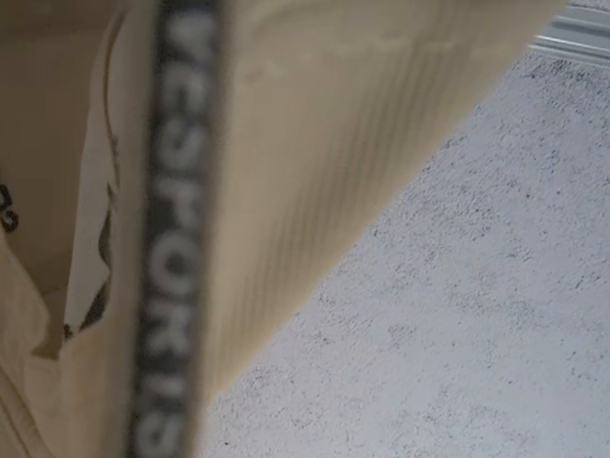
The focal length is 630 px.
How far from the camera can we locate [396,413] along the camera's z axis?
708 millimetres

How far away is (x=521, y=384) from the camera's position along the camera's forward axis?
736 millimetres

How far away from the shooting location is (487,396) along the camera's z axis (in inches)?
28.68

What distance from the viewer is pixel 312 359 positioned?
0.70 meters

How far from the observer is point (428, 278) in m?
0.73

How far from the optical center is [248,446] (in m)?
0.67

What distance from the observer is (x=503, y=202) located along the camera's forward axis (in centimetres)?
75.6

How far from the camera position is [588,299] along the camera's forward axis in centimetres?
75.9

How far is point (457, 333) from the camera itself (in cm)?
73.2
